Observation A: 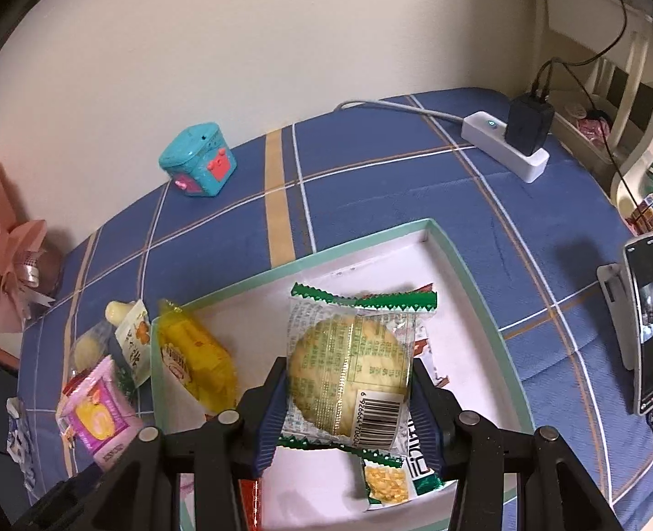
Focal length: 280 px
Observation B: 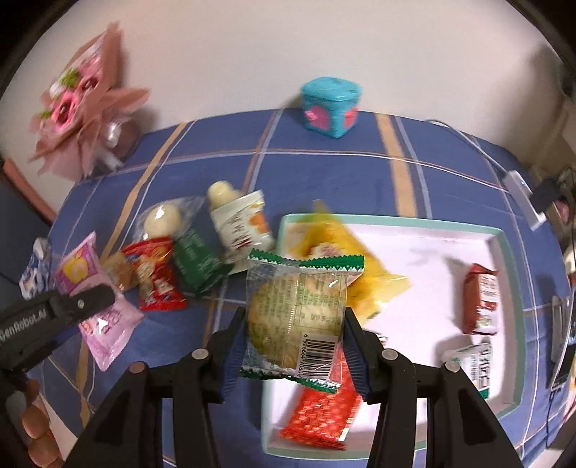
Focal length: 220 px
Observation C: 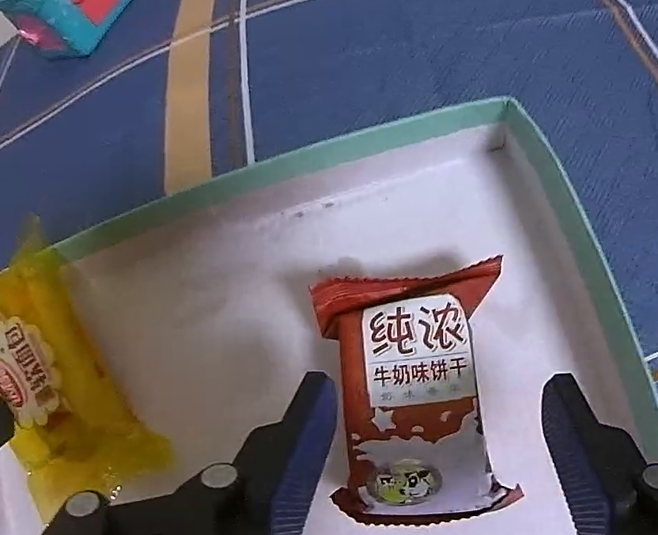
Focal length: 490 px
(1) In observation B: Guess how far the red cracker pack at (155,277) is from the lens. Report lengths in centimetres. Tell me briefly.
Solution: It's roughly 20.4 cm from the lens.
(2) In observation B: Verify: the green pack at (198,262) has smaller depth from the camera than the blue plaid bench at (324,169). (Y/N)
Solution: Y.
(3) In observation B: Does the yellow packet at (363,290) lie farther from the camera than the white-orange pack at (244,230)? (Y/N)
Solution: N.
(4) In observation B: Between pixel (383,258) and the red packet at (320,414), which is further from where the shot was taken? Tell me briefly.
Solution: pixel (383,258)
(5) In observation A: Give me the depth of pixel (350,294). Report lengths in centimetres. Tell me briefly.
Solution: It's 24.2 cm away.
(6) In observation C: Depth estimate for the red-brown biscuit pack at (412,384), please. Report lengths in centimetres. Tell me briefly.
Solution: Depth: 13.5 cm.
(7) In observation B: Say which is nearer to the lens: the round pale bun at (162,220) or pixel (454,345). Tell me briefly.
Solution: Pretty sure it's pixel (454,345).
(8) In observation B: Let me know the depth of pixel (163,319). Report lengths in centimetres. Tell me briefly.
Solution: 21.7 cm.
